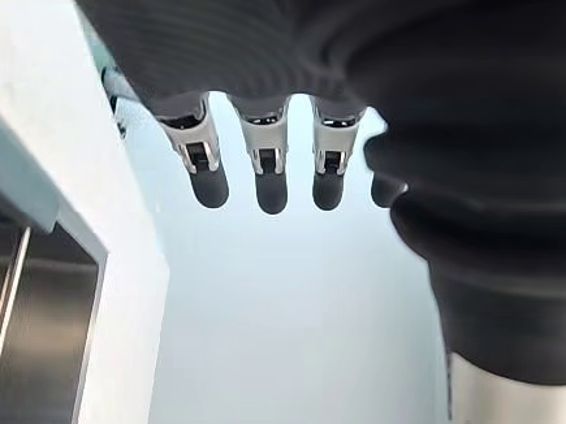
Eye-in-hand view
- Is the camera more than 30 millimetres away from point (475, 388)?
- Yes
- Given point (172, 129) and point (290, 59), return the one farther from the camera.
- That's point (172, 129).
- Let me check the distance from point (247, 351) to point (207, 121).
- About 1370 millimetres, straight-line.
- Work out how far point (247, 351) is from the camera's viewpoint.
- The depth is 1400 millimetres.
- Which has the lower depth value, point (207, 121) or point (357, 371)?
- Point (207, 121), it seems.
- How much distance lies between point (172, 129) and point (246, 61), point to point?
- 61 millimetres or so.
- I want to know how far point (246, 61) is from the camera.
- Approximately 89 millimetres.
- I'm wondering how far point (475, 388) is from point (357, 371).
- Just about 1460 millimetres.
